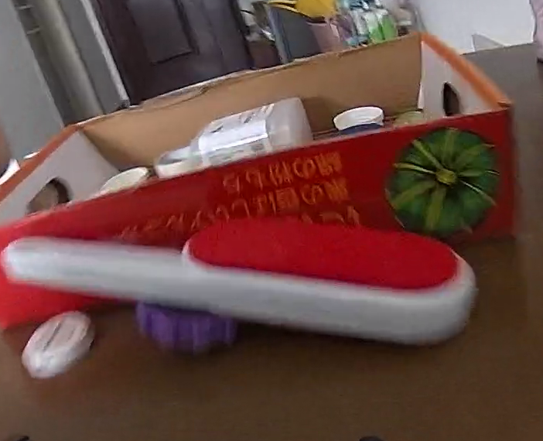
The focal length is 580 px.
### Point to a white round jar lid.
57,344

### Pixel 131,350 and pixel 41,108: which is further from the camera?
Pixel 41,108

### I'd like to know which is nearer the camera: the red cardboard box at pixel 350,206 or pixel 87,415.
Pixel 87,415

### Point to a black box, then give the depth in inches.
Not found

